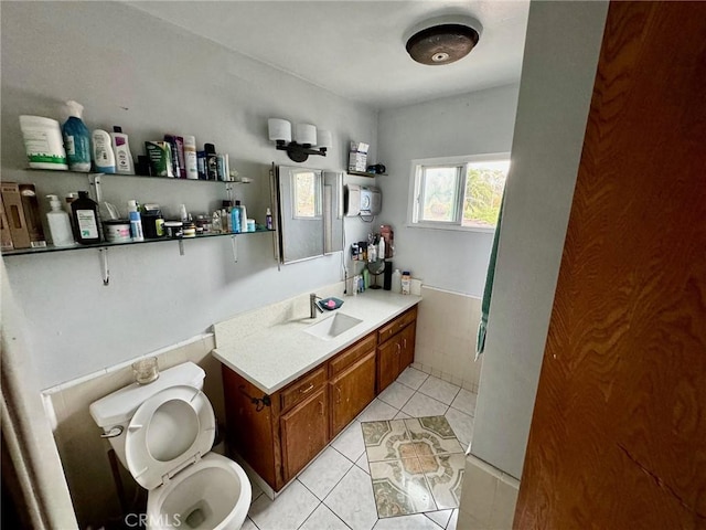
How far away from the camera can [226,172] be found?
1.48 metres

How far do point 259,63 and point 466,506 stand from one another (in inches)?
90.2

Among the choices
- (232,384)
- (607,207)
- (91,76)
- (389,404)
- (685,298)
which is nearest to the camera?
(685,298)

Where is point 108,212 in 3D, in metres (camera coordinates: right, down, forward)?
(-1.04, -0.22, 1.15)

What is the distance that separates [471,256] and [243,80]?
6.68 ft

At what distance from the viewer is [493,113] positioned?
200 centimetres

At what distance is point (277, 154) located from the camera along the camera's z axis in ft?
5.90

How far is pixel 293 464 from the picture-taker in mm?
1557

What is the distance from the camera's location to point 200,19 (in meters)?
1.24

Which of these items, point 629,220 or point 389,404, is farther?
point 389,404

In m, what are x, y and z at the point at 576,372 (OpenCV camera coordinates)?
(0.40, 0.19, 0.49)

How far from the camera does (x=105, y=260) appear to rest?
1.19m

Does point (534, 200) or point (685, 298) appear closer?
point (685, 298)

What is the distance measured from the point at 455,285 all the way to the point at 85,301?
239 cm

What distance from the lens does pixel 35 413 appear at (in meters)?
0.58

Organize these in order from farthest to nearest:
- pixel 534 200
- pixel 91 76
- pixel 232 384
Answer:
pixel 232 384 → pixel 91 76 → pixel 534 200

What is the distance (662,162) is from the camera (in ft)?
1.20

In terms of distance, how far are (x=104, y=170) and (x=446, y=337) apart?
2543 mm

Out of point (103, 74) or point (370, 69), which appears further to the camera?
point (370, 69)

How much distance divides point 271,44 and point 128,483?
2375 millimetres

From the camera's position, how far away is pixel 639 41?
0.37 m

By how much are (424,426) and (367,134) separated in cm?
250

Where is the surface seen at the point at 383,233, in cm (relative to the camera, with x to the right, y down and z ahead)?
(30, -31, 268)
